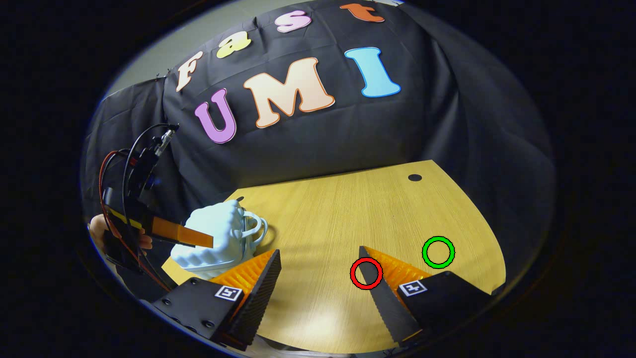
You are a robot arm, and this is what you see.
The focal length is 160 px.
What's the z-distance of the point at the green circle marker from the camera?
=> Looks like 25.2 centimeters.
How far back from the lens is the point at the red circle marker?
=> 11.4 centimeters.
